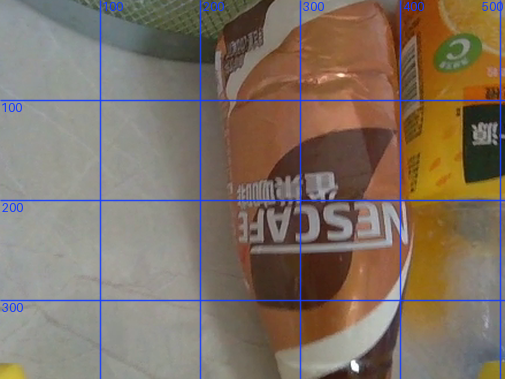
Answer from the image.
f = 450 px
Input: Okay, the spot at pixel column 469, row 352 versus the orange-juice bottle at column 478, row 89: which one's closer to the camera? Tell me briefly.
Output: The closer one is the spot at pixel column 469, row 352.
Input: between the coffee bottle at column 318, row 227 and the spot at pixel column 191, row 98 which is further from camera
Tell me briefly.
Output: The more distant is the spot at pixel column 191, row 98.
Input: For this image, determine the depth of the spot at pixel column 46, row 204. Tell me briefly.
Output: Approximately 0.148 metres.
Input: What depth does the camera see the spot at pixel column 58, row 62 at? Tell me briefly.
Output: 0.163 metres or so.
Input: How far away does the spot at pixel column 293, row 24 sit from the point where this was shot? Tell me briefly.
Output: I'd estimate 0.128 metres.
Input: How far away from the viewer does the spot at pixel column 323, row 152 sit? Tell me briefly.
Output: Roughly 0.122 metres from the viewpoint.
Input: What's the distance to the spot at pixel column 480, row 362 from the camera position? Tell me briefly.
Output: Depth: 0.139 metres.
